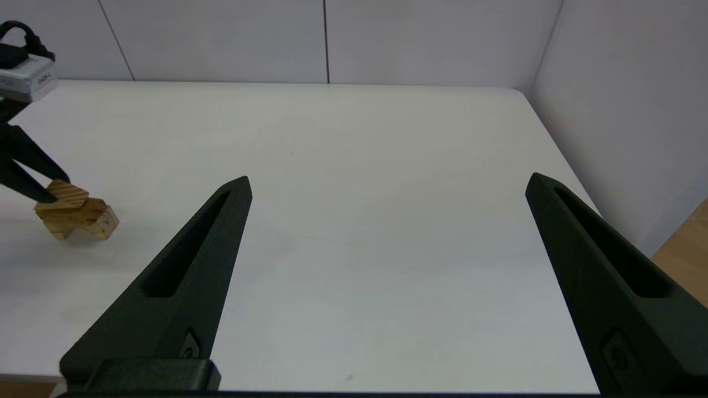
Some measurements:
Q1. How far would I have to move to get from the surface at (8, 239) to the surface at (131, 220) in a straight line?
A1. It comes to 137mm.

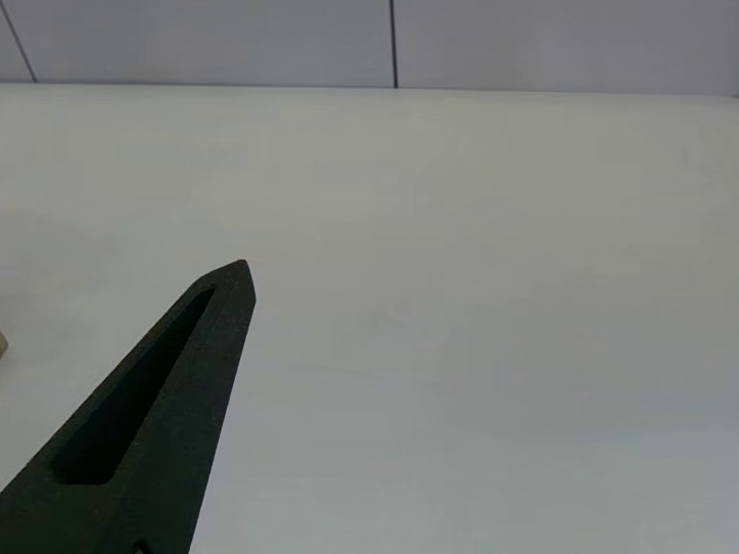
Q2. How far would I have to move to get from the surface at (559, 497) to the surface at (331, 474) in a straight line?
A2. It comes to 129mm.

